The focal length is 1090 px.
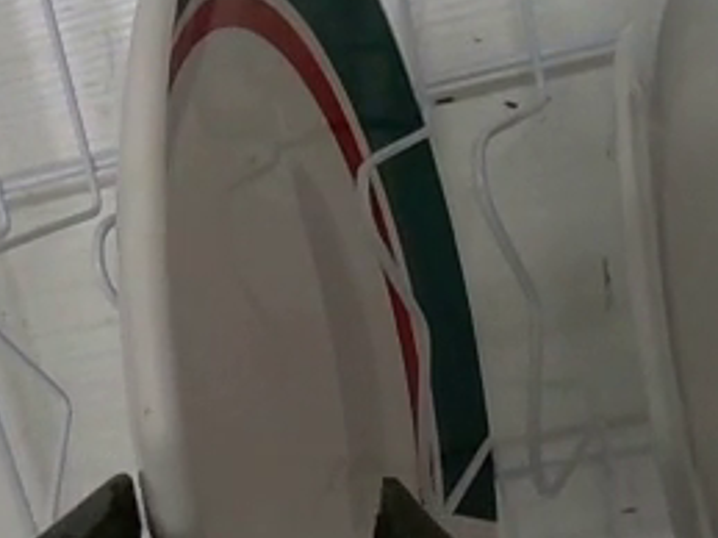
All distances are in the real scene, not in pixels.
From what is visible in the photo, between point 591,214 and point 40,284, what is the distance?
16.5 cm

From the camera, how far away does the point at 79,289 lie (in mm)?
328

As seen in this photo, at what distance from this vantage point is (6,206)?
12.83 inches

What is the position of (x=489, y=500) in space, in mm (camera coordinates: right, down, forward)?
(39, 70, 323)

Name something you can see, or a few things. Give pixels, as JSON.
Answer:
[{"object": "round white green-rimmed plate", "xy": [273, 259]}]

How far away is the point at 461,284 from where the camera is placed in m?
0.317

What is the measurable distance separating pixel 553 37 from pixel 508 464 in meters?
0.124

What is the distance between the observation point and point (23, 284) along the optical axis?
12.96 inches

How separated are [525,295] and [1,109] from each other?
16.3 centimetres

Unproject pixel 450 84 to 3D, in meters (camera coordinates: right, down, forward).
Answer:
(0.025, -0.051, 0.312)

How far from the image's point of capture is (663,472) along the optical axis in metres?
0.311

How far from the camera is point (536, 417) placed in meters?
0.321

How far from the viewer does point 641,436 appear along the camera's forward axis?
323mm

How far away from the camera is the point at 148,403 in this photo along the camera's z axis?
0.123 m
